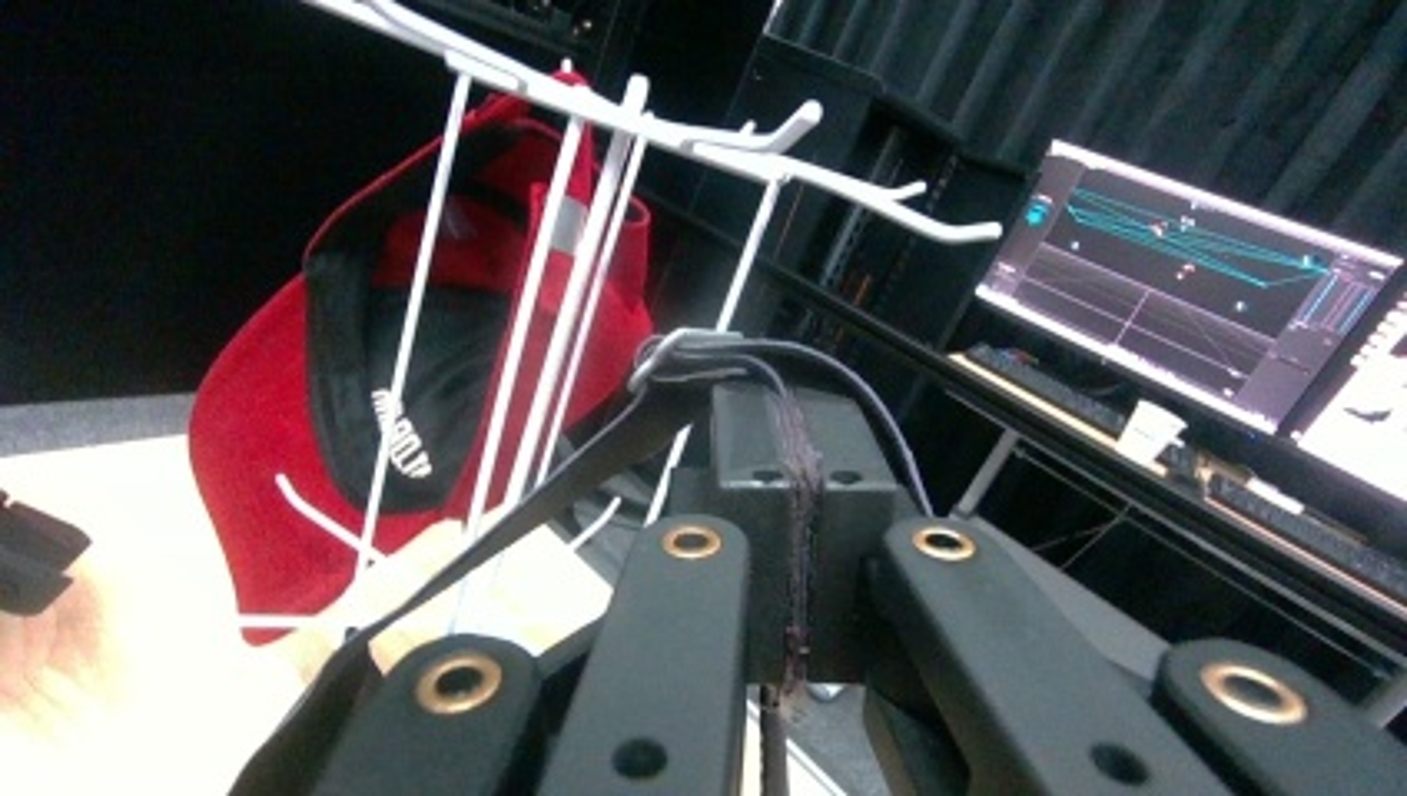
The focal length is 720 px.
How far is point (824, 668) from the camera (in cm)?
8.5
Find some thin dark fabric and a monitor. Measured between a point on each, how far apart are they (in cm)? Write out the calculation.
Thin dark fabric: pixel (1232, 91), depth ≈ 160.0 cm
Monitor: pixel (1209, 293), depth ≈ 131.1 cm
Offset across the image ≈ 55.8 cm
Depth offset = 160.0 - 131.1 = 28.9 cm
Distance = sqrt(offset across the image^2 + depth offset^2) = sqrt(55.8^2 + 28.9^2) = 62.8 cm
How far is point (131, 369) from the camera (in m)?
1.328
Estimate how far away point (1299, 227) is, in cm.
123.0
